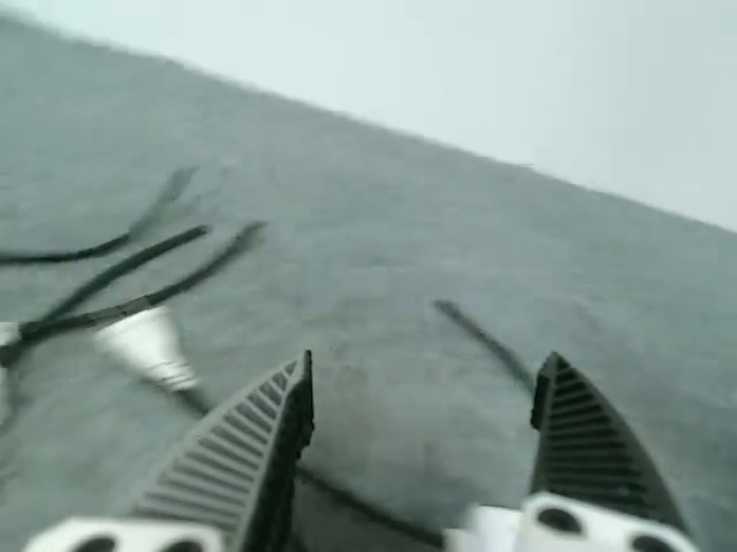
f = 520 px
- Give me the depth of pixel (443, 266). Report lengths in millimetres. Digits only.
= 288
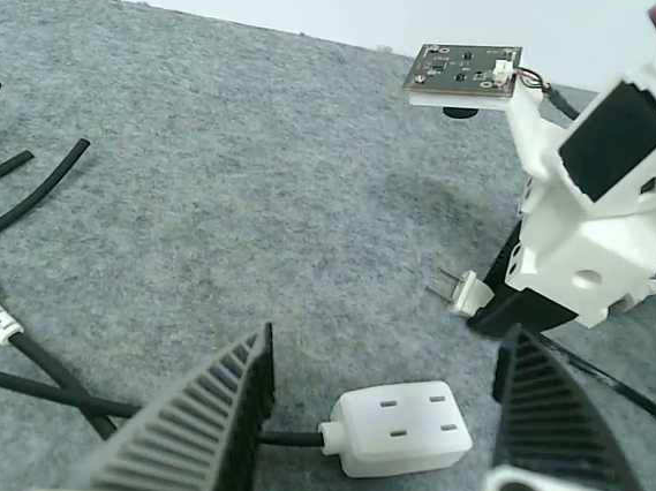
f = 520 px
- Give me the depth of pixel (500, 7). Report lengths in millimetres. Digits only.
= 437
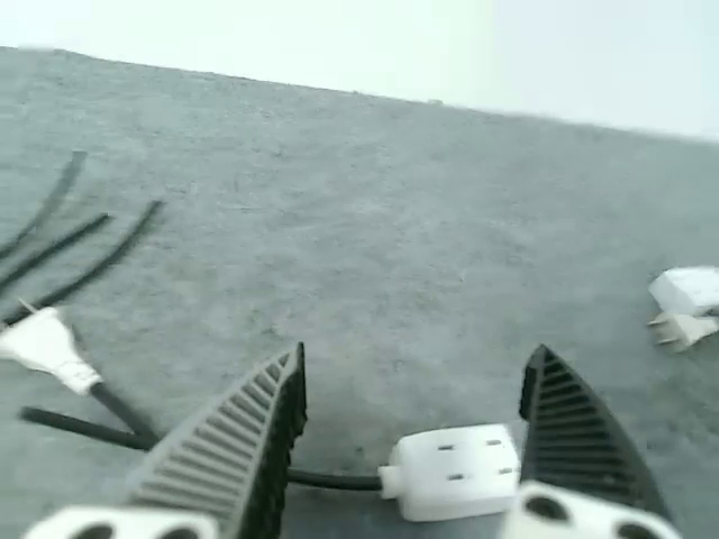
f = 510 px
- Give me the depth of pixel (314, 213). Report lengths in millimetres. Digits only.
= 313
